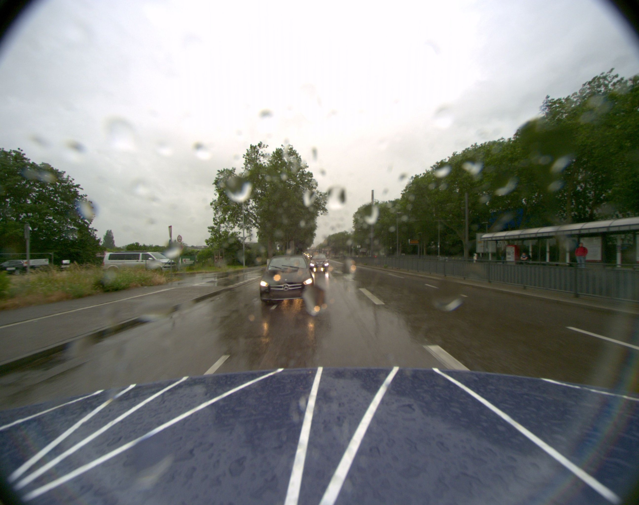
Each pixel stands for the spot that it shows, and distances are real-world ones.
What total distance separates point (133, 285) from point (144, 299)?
271cm

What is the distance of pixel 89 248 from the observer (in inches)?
1284

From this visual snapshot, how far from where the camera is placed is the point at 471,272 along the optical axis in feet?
32.7

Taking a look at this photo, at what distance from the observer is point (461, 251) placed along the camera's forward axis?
58.0 m

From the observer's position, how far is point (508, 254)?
2158 centimetres

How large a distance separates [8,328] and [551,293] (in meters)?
14.0

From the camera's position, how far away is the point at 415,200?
40714mm

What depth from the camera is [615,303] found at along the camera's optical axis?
5389 mm

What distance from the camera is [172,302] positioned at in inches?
306

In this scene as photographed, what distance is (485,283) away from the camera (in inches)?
363

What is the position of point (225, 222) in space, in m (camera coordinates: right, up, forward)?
(-9.80, 3.36, 23.14)

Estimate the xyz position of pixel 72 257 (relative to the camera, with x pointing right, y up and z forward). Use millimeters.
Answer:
(-35146, -400, 31818)

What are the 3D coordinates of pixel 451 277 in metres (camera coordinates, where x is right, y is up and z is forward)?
(6.59, -1.11, 11.33)

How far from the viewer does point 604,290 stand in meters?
5.58

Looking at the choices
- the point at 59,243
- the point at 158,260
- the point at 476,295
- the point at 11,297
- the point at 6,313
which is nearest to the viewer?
the point at 6,313

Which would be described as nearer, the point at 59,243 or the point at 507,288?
the point at 507,288

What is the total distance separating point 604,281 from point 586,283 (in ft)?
1.43

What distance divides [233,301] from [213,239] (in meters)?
15.5

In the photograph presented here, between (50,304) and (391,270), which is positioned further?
(391,270)

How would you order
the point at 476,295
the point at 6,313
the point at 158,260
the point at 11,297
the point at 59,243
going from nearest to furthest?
the point at 6,313 < the point at 11,297 < the point at 476,295 < the point at 158,260 < the point at 59,243

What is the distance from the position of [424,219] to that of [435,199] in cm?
1653

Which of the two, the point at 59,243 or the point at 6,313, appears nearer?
the point at 6,313

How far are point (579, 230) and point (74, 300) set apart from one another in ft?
88.1
